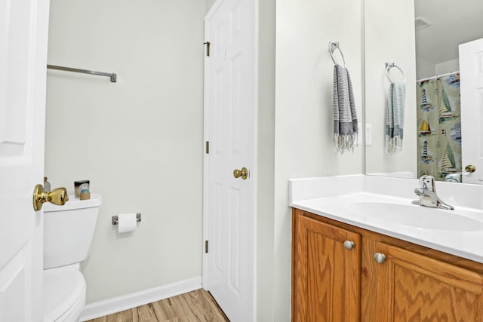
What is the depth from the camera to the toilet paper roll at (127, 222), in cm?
162.6
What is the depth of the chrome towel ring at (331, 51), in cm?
132.9
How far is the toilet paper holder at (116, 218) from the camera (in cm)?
164.2
